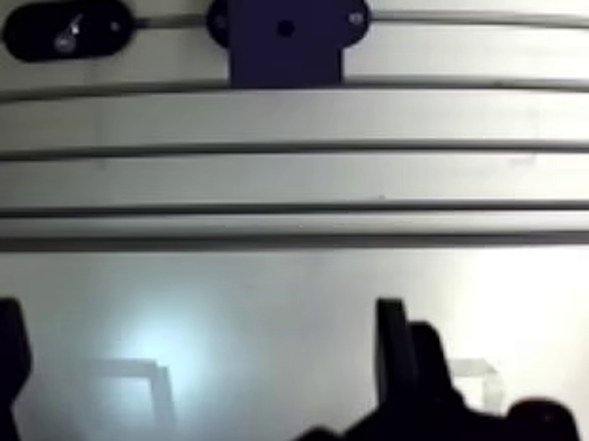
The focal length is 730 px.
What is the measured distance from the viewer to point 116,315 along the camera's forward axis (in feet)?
1.98

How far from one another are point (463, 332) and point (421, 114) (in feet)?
0.62

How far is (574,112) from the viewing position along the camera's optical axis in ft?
1.76

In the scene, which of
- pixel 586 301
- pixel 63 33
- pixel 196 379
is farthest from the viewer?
pixel 196 379

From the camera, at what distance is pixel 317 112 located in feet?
1.79

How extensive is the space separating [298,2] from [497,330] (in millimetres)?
324

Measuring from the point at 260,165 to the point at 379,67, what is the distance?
0.12 meters

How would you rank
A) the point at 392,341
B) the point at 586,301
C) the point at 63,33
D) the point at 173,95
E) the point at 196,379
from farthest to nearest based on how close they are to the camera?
the point at 196,379 > the point at 586,301 > the point at 173,95 > the point at 63,33 > the point at 392,341

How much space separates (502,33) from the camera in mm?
518

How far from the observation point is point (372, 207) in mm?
576

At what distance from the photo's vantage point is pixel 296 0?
1.471 ft

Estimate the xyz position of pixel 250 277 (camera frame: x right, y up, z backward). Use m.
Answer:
(-0.035, -0.046, -0.586)

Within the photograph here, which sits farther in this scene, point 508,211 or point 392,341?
point 508,211

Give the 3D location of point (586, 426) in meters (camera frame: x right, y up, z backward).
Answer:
(0.276, -0.196, -0.631)

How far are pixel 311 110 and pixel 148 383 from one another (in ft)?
0.92

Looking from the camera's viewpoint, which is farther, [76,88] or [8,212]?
[8,212]

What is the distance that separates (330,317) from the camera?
598mm

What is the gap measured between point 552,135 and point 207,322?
32.0cm

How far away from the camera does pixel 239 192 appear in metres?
0.57

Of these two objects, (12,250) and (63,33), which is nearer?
(63,33)

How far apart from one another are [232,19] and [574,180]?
303 mm

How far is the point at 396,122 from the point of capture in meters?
0.55

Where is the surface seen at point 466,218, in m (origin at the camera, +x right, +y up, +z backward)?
(0.139, 0.002, -0.575)
